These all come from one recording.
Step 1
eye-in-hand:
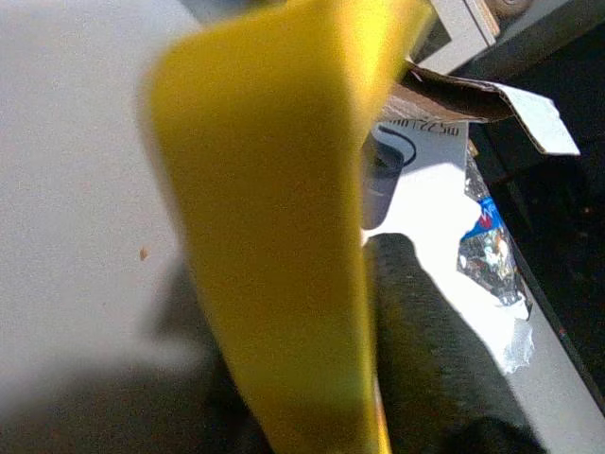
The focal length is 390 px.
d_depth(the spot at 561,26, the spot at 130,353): 0.869 metres
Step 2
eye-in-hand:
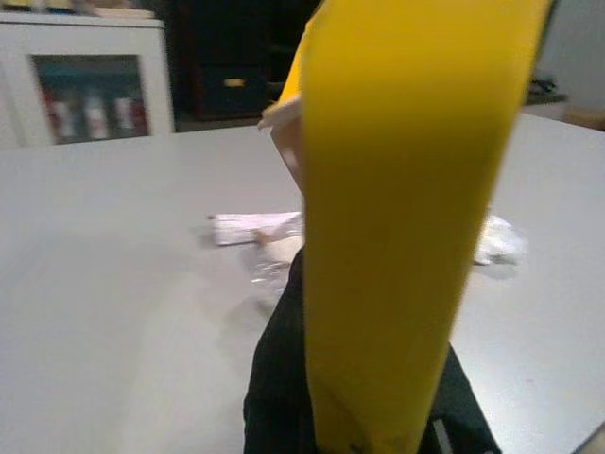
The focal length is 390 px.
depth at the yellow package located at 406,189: 0.050 metres
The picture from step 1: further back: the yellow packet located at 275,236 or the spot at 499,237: the spot at 499,237
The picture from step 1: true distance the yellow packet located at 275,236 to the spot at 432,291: 0.034 metres
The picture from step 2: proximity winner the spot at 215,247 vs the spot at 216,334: the spot at 216,334
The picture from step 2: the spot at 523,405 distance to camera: 0.240 metres
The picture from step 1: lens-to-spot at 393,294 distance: 0.068 metres
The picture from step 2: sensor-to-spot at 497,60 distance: 0.047 metres
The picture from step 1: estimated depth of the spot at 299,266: 0.055 metres
